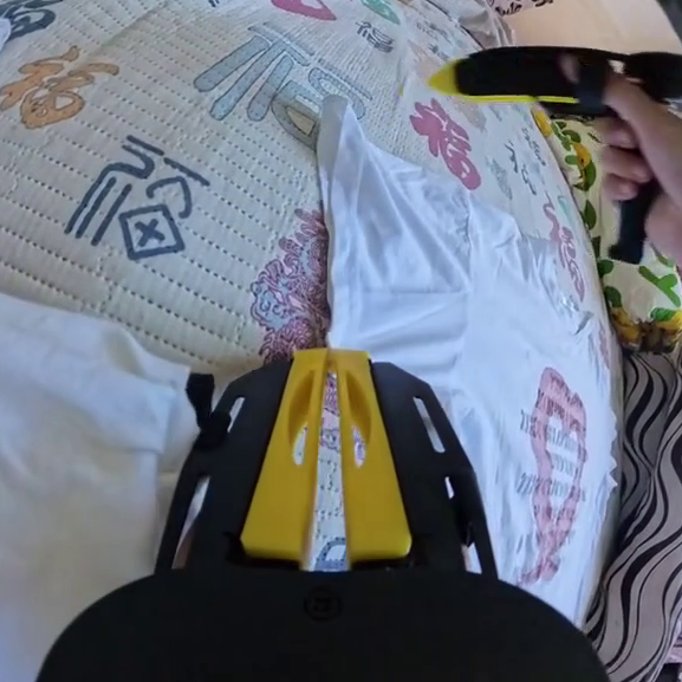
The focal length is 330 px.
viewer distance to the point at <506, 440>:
309mm
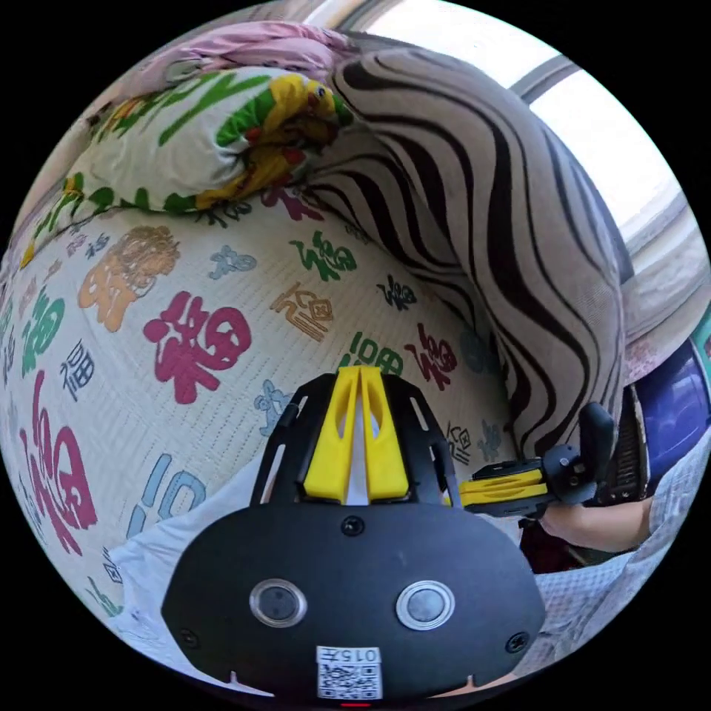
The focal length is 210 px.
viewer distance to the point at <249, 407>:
186mm
